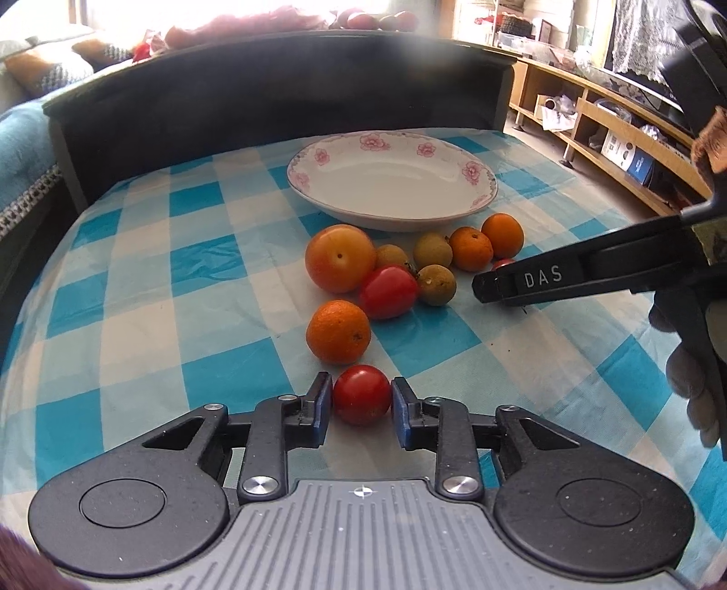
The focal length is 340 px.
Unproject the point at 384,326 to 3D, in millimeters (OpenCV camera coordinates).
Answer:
(13, 12, 202)

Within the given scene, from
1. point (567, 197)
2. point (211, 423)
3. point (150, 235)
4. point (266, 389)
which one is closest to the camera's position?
point (211, 423)

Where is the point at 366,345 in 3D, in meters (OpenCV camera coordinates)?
(0.002, 0.020, 0.176)

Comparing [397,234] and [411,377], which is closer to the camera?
[411,377]

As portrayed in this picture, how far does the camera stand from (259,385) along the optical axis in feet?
0.553

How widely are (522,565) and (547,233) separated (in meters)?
0.295

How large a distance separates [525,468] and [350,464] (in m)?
0.097

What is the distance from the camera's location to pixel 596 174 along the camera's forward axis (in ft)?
3.635

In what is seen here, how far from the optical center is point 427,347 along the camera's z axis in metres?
0.192

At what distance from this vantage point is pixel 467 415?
0.095 m

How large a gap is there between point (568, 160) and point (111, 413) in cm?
153.6

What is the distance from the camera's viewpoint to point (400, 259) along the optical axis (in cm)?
21.3

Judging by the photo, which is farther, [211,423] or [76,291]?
[76,291]

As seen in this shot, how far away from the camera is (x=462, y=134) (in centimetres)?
43.0

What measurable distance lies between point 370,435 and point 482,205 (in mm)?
181

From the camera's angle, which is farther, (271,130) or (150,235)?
(271,130)

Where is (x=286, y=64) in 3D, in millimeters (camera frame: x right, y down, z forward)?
(-88, -279, 311)

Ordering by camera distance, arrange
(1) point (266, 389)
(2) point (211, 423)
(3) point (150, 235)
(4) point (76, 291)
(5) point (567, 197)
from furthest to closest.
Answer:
1. (5) point (567, 197)
2. (3) point (150, 235)
3. (4) point (76, 291)
4. (1) point (266, 389)
5. (2) point (211, 423)

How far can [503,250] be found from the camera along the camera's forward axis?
23.5 cm

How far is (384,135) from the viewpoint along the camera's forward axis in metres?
0.337

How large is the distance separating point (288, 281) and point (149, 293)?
10.3cm

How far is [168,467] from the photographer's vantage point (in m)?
0.060

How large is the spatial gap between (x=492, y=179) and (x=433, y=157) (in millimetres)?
84
